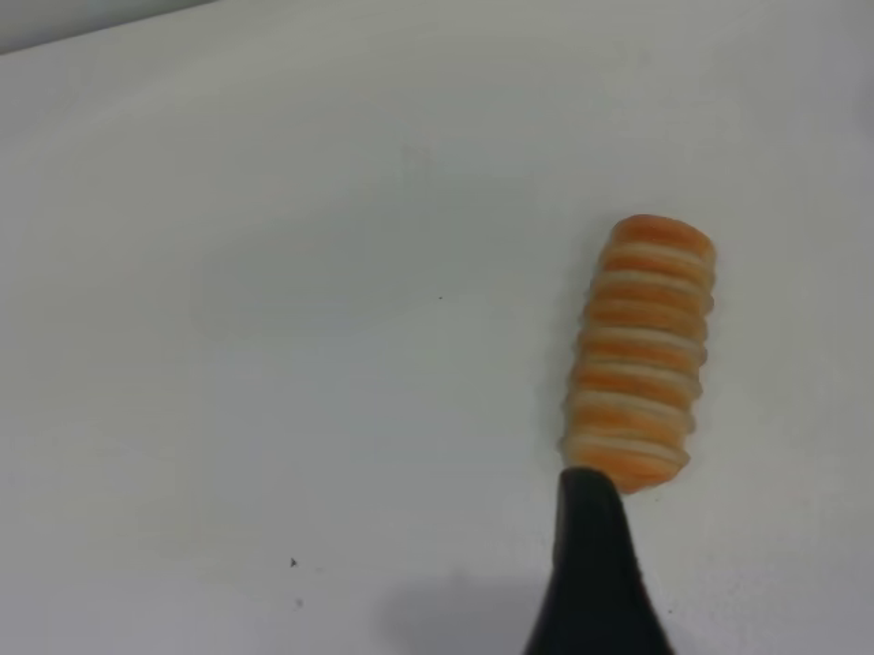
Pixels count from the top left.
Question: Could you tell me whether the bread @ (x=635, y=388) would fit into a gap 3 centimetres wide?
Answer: nope

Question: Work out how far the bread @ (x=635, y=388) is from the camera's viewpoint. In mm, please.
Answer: 413 millimetres

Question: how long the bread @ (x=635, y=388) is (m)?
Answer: 0.14 metres

